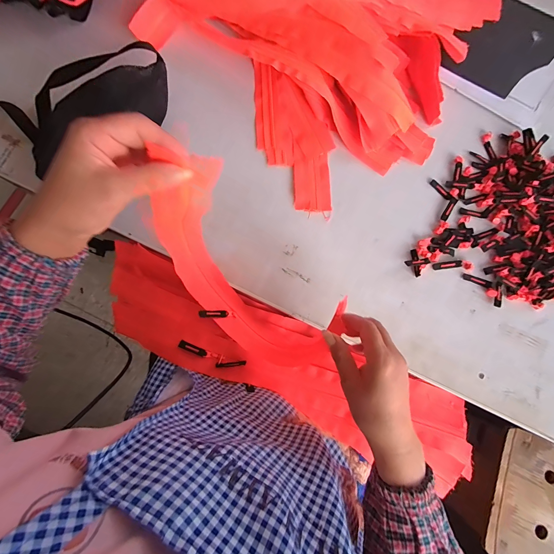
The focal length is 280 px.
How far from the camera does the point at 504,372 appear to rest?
44.3 centimetres

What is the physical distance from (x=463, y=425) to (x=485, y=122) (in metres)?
0.544

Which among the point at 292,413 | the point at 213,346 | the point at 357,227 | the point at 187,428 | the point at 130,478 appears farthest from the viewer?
the point at 357,227

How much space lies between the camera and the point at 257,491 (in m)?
0.236

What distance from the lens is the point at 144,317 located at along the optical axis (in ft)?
1.621

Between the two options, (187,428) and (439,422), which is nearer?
(187,428)

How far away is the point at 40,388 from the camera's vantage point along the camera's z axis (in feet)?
3.619

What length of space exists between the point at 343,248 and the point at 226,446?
34.5 cm

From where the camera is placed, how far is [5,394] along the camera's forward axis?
0.273 m

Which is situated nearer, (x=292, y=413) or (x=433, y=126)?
(x=292, y=413)

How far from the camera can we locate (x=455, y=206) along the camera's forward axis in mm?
498

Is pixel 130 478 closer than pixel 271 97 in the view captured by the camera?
Yes

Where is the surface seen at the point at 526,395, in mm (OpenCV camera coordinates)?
(382, 182, 435)

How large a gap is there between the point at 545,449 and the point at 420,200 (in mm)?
592

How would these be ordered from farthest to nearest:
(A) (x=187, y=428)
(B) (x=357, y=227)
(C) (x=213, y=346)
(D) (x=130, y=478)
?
(B) (x=357, y=227) → (C) (x=213, y=346) → (A) (x=187, y=428) → (D) (x=130, y=478)

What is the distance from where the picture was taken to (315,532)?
22.9 centimetres

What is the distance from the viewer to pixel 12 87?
0.646 m

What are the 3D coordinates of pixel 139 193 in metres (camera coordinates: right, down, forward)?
(-0.112, -0.068, 0.231)

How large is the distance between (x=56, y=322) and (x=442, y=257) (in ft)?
4.393

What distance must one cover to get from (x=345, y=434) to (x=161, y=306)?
36.0 centimetres

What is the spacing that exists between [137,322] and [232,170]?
0.321 metres

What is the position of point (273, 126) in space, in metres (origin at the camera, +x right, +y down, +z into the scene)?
(-0.006, -0.282, 0.531)

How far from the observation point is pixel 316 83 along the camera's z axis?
493mm
